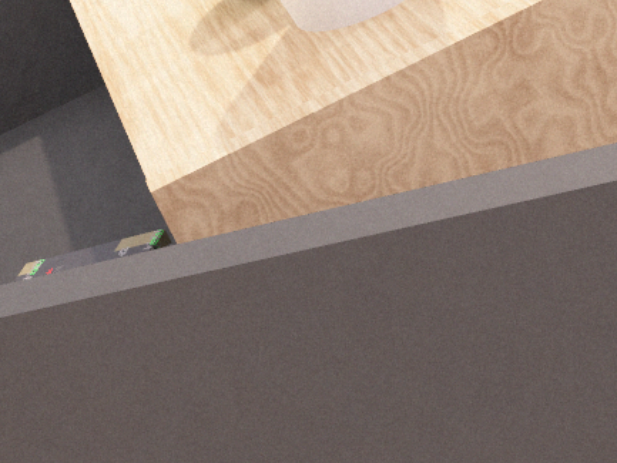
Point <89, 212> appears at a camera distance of 93.8 centimetres.
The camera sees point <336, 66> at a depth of 65.7 centimetres.
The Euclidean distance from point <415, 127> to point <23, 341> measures 19.0 centimetres.
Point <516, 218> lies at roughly 43.7 centimetres from the camera.
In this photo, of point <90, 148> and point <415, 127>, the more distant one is point <90, 148>.
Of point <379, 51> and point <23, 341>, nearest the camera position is point <23, 341>.
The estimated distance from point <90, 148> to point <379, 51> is 40.1 centimetres.
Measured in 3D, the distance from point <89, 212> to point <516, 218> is 52.8 centimetres.
